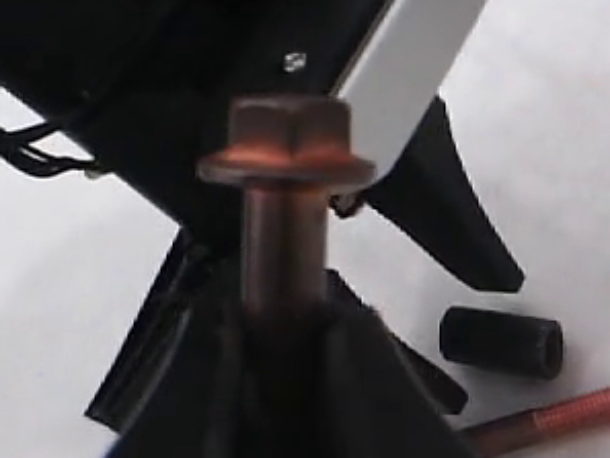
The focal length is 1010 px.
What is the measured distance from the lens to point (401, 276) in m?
0.350

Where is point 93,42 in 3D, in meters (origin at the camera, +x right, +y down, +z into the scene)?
(-0.045, -0.040, 0.210)

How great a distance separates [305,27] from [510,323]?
0.136 meters

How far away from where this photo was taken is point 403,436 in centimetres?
9.0

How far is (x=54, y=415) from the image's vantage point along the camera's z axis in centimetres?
39.2

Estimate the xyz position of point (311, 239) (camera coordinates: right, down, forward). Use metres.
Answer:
(0.001, 0.001, 0.106)

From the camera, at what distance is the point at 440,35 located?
0.212 meters

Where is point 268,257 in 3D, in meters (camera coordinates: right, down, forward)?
(-0.004, 0.003, 0.105)

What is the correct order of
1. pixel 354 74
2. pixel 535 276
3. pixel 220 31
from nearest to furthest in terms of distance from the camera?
pixel 354 74
pixel 220 31
pixel 535 276

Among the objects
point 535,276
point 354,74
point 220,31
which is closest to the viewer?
point 354,74

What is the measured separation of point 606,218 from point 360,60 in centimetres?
15.7

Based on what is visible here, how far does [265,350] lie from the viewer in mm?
105

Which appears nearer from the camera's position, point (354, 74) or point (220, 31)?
point (354, 74)

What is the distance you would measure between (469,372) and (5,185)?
0.894 ft

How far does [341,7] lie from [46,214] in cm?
29.6

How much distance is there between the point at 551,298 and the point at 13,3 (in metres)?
0.191

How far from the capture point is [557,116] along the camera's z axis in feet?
1.168

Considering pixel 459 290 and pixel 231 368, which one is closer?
pixel 231 368

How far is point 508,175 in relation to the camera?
35.2 centimetres

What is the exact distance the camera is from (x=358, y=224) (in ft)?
1.218

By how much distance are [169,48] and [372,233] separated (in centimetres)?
16.4

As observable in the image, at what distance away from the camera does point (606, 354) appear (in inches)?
11.84

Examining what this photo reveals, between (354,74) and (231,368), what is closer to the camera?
(231,368)
